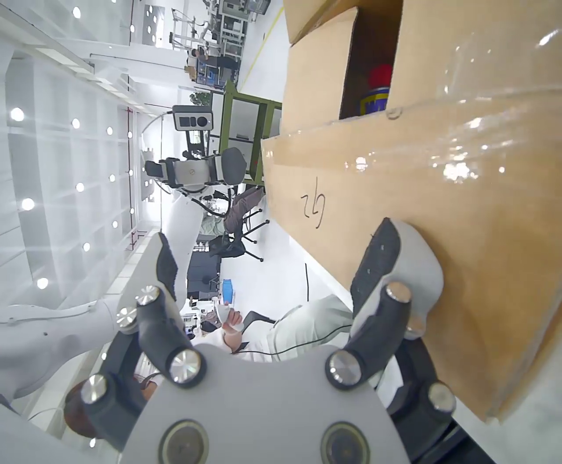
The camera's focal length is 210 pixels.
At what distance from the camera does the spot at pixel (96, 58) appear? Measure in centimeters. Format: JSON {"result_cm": 457.2}
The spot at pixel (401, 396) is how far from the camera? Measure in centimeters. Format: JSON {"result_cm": 6.1}
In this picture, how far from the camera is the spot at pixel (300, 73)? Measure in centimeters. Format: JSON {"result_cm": 24.6}
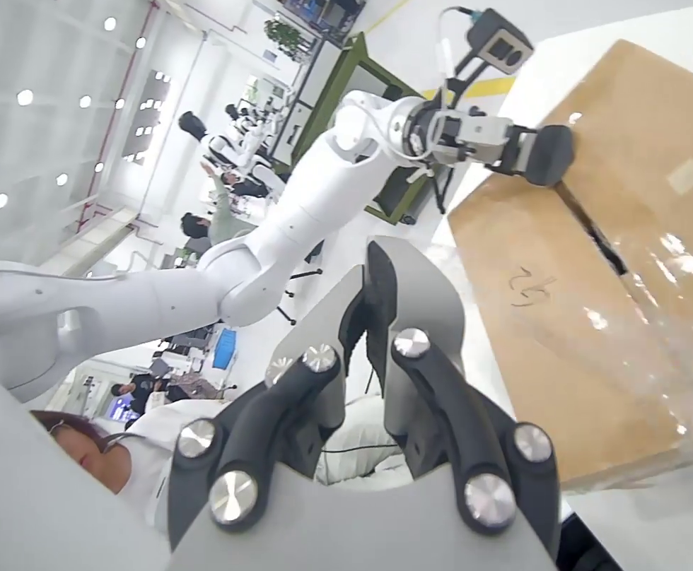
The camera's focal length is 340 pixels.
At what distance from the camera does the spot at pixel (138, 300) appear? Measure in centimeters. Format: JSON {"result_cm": 41.1}
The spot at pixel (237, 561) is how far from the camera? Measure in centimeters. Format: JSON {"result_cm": 5.3}
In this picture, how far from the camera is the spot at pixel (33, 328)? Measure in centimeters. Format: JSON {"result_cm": 33.8}
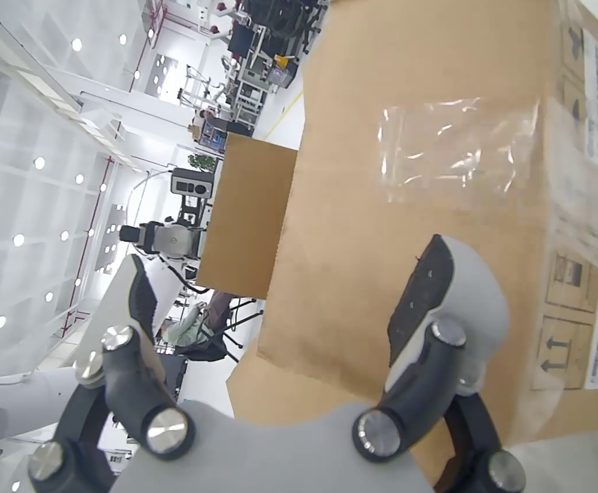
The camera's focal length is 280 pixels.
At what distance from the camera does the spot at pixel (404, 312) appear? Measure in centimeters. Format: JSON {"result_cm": 9.2}
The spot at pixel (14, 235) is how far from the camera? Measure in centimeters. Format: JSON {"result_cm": 434.6}
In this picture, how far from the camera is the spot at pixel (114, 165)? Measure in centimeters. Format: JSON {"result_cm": 643.7}
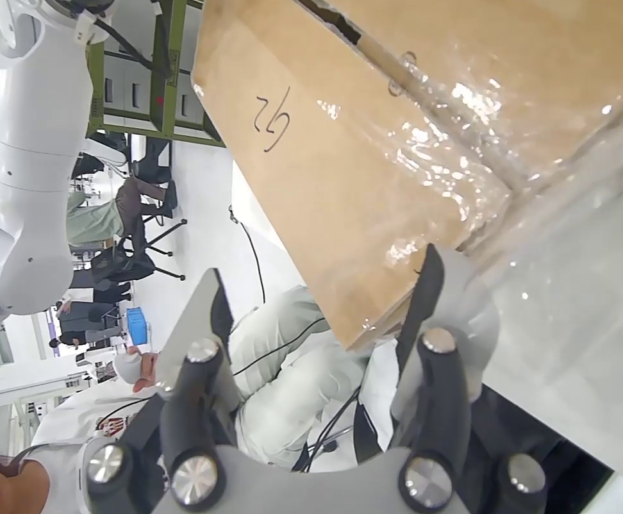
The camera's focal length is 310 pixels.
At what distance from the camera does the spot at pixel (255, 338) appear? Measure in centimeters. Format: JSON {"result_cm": 79.5}
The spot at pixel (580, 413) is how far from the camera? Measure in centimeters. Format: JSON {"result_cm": 20.6}
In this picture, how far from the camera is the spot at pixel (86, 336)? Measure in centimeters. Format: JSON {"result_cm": 412.0}
